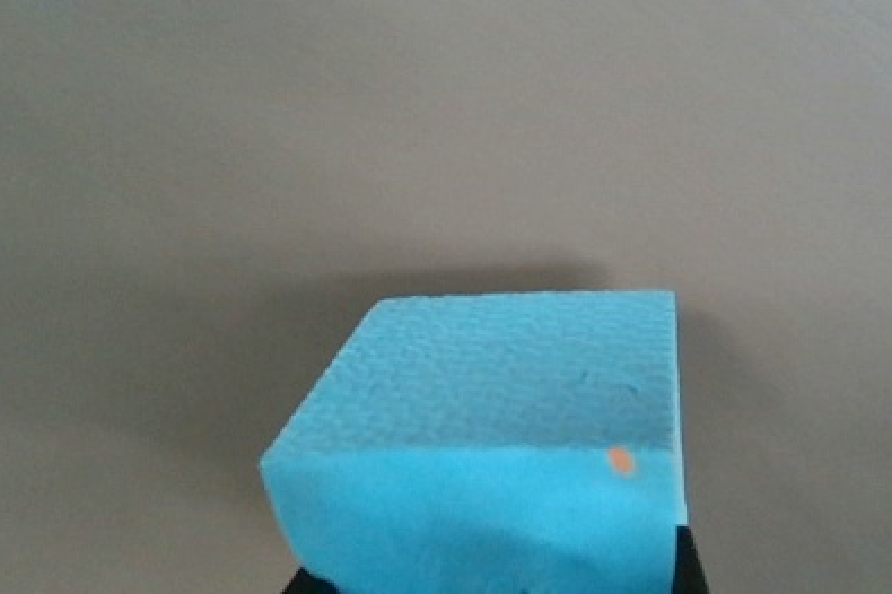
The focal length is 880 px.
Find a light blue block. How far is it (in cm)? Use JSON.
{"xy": [475, 470], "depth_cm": 11.9}
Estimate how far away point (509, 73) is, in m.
0.178
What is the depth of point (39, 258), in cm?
19.3
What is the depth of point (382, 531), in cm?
12.4
